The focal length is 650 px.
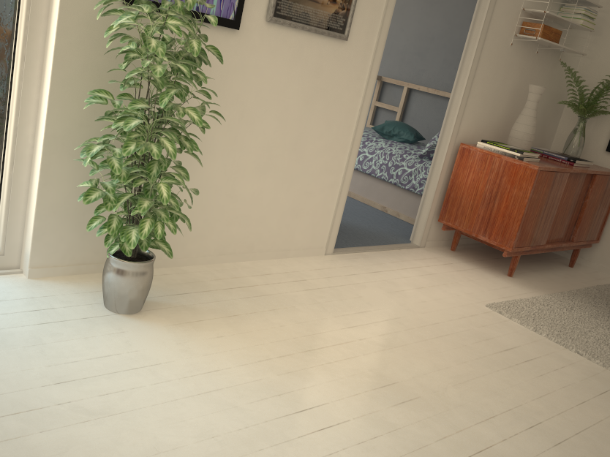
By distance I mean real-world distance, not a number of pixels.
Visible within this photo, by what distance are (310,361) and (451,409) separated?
53cm

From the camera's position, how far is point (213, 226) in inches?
121

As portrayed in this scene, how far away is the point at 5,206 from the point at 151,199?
0.62 meters

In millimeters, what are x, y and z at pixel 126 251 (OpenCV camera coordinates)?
(-649, 82, 2332)

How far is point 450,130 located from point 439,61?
1876 mm

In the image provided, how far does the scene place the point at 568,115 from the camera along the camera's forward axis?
195 inches

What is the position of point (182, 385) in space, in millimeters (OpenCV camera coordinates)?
(-391, 501, 2058)

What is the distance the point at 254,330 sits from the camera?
8.41 ft

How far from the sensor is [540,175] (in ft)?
12.6

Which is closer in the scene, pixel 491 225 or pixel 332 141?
pixel 332 141

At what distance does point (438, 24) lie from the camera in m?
5.76

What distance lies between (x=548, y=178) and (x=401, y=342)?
174cm

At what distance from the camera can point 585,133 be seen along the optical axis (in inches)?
192

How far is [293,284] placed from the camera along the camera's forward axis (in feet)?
10.3

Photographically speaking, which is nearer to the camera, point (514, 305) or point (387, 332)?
point (387, 332)

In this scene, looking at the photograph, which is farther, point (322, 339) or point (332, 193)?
point (332, 193)

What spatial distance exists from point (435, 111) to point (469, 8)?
900 millimetres

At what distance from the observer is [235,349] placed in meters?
2.37

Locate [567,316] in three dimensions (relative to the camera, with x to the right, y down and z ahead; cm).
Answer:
(141, 48, 356)

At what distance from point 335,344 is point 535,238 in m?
2.02

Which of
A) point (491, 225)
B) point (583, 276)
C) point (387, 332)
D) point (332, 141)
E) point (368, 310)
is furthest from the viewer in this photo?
point (583, 276)

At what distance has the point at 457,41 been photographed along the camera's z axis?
18.5 feet

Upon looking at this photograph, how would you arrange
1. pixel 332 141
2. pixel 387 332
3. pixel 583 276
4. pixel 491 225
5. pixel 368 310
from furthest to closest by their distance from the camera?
pixel 583 276 > pixel 491 225 > pixel 332 141 > pixel 368 310 > pixel 387 332
